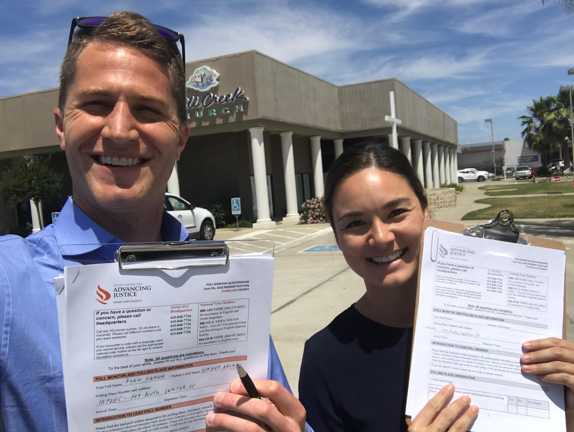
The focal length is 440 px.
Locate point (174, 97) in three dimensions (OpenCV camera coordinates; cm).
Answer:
(-37, -39, 143)

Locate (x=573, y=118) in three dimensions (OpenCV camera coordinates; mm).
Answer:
(25166, -8508, 38406)

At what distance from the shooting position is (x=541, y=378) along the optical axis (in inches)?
52.3

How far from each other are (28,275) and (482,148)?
8283cm

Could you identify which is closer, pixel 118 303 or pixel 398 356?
pixel 118 303

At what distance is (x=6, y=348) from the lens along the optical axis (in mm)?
993

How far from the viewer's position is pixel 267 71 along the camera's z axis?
16.7m

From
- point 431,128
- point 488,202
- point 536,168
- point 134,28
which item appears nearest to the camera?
point 134,28

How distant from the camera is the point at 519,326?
53.7 inches

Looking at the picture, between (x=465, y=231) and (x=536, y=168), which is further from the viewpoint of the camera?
(x=536, y=168)

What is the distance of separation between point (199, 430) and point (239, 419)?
0.10 meters

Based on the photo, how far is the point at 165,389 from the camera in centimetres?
106

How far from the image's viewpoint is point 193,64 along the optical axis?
56.4ft

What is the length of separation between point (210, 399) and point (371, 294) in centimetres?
93

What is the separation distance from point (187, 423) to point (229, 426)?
0.35 feet

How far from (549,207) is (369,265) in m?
17.0

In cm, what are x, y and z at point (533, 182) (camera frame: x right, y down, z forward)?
(2372, -320, 4203)

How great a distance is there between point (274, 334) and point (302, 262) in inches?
175

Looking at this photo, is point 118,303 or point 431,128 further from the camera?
point 431,128

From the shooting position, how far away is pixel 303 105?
19.2 meters

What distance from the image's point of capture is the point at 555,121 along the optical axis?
48.9 meters

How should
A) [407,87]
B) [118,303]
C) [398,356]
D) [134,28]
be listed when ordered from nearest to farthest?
[118,303] → [134,28] → [398,356] → [407,87]

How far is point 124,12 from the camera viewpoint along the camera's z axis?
4.63 feet
